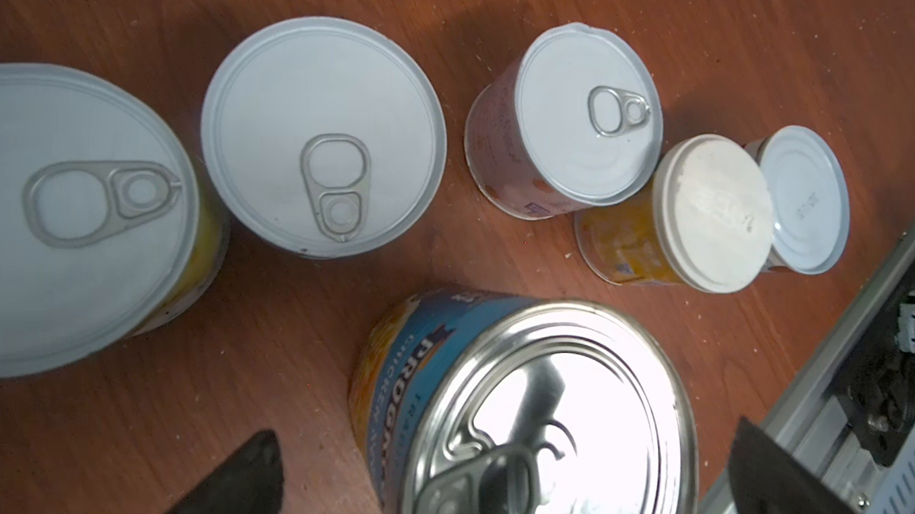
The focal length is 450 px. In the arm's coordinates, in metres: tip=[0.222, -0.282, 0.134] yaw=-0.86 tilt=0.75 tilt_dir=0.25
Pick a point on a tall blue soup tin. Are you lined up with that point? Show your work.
Tall blue soup tin: pixel (538, 434)
Spot straight below the gripper: (476, 431)
Error right in the picture ≈ 0.017 m
Error up in the picture ≈ -0.003 m
Picture right, in the arm's axes = (cos(yaw), sin(yaw)) = (cos(-0.86), sin(-0.86)) = (0.652, -0.758)
Picture up, in the arm's axes = (-sin(yaw), cos(yaw)) = (0.758, 0.652)
Move = error right * picture right + error up * picture up = 0.017 * (0.652, -0.758) + (-0.003) * (0.758, 0.652) = (0.009, -0.015) m
Goal = tip + move = (0.222, -0.282) + (0.009, -0.015) = (0.231, -0.297) m
Distance to move = sqrt(0.009^2 + (-0.015)^2) = 0.017 m
Lined up (within 0.02 m)? 0.017 < 0.02, so yes
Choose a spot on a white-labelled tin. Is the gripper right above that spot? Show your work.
White-labelled tin: pixel (321, 140)
Spot straight below the gripper: (476, 431)
Error right in the picture ≈ -0.038 m
Error up in the picture ≈ 0.075 m
Picture right, in the arm's axes = (cos(yaw), sin(yaw)) = (cos(-0.86), sin(-0.86)) = (0.652, -0.758)
Picture up, in the arm's axes = (-sin(yaw), cos(yaw)) = (0.758, 0.652)
Move = error right * picture right + error up * picture up = -0.038 * (0.652, -0.758) + 0.075 * (0.758, 0.652) = (0.032, 0.078) m
Goal = tip + move = (0.222, -0.282) + (0.032, 0.078) = (0.254, -0.204) m
Distance to move = sqrt(0.032^2 + 0.078^2) = 0.084 m
Lined up (within 0.02 m)? 0.084 >= 0.02, so no
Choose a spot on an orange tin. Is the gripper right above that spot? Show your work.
Orange tin: pixel (678, 218)
Spot straight below the gripper: (476, 431)
Error right in the picture ≈ 0.099 m
Error up in the picture ≈ 0.057 m
Picture right, in the arm's axes = (cos(yaw), sin(yaw)) = (cos(-0.86), sin(-0.86)) = (0.652, -0.758)
Picture up, in the arm's axes = (-sin(yaw), cos(yaw)) = (0.758, 0.652)
Move = error right * picture right + error up * picture up = 0.099 * (0.652, -0.758) + 0.057 * (0.758, 0.652) = (0.108, -0.038) m
Goal = tip + move = (0.222, -0.282) + (0.108, -0.038) = (0.330, -0.320) m
Distance to move = sqrt(0.108^2 + (-0.038)^2) = 0.114 m
Lined up (within 0.02 m)? 0.114 >= 0.02, so no
